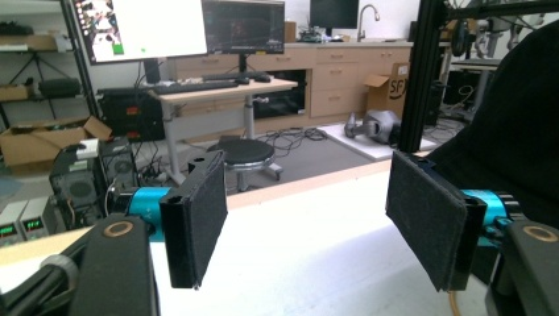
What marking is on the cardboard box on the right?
It has dark printed letters that look like "SF".

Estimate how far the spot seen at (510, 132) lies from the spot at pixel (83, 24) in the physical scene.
They're about 1.69m apart.

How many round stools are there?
One stool.

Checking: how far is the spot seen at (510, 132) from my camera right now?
The camera is 0.20m from the spot seen at (510, 132).

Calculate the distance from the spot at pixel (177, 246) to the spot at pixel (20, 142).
Around 2.61m.

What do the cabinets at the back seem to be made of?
They seem to be made of light-coloured wood or wood laminate.

